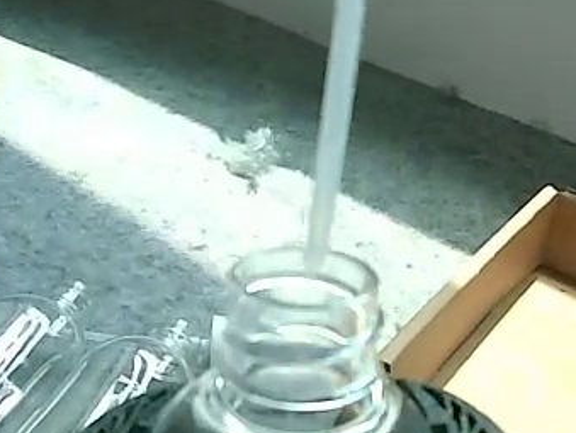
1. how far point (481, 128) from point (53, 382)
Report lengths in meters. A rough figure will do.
0.30
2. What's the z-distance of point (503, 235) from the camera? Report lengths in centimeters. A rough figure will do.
30
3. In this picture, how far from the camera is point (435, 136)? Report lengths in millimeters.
451
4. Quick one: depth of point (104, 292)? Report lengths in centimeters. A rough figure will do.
31
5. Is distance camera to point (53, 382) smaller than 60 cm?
Yes
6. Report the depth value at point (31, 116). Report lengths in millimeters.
426
